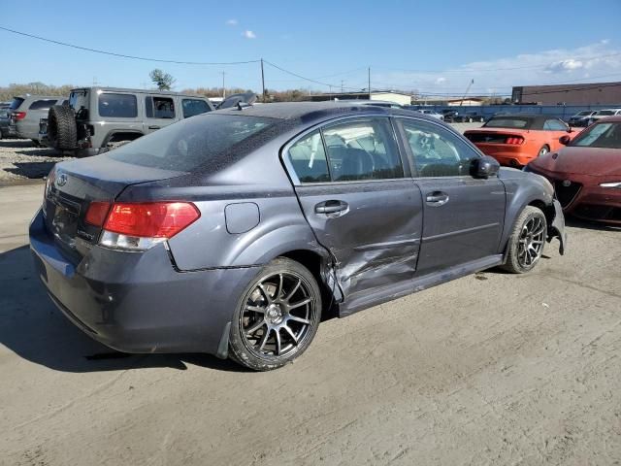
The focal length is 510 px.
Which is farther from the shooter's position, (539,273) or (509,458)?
(539,273)

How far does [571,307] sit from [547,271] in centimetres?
100

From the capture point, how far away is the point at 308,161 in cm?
327

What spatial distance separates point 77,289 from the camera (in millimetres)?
2736

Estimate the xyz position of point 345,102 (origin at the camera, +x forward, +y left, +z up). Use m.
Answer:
(3.86, -0.27, 0.99)

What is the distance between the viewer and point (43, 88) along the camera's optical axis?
67688mm

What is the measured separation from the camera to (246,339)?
300 centimetres

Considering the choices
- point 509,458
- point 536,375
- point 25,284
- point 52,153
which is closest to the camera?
point 509,458

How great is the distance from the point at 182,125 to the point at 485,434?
2.90 m

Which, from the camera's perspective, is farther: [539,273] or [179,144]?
[539,273]

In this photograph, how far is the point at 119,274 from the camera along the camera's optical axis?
2570 mm

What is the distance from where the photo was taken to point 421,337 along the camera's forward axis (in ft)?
11.9

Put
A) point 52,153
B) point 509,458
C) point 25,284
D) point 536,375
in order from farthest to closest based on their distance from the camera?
point 52,153 > point 25,284 > point 536,375 > point 509,458

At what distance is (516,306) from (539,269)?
119cm

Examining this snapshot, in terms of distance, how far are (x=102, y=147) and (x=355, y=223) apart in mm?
8595

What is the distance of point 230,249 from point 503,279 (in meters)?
3.12

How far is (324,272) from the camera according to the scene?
10.8 ft

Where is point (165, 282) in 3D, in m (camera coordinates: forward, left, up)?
(2.61, 0.74, -0.25)

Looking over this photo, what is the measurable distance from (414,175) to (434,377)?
4.87 ft

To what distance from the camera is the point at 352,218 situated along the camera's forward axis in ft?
11.0

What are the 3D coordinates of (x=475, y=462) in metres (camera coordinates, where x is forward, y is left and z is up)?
(2.36, -0.77, -1.06)

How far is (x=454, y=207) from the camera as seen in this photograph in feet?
13.1
